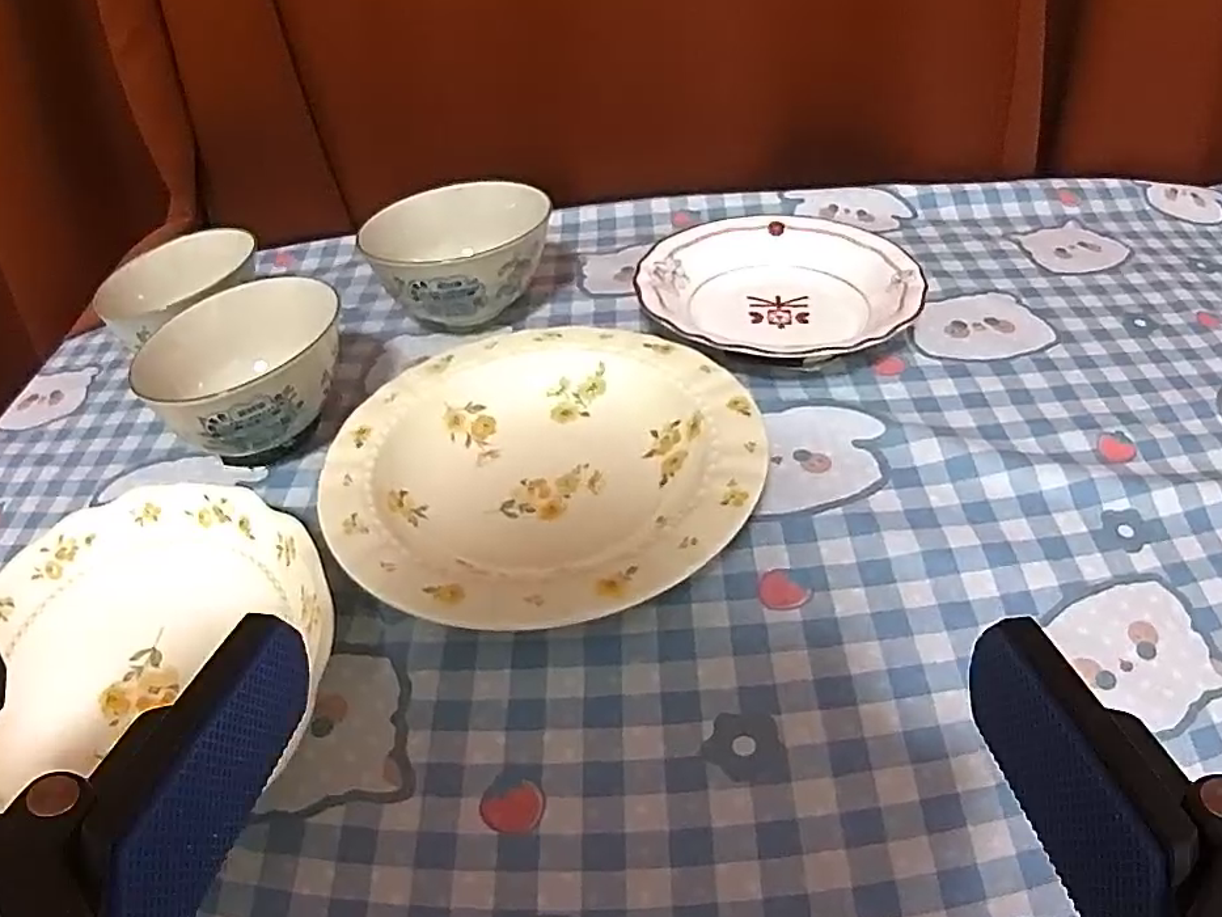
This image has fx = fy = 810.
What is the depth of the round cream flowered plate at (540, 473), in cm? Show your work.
Physical span ≈ 20.0 cm
Edges: (317, 492), (767, 466)
Span in the image = √((767 - 317)² + (492 - 466)²) = 451 px
Depth = focal length × physical span / span in the image = 810 × 20.0 / 451 = 35.9 cm
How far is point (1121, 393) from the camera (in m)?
0.411
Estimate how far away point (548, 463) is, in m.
0.391
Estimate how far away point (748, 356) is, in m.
0.462
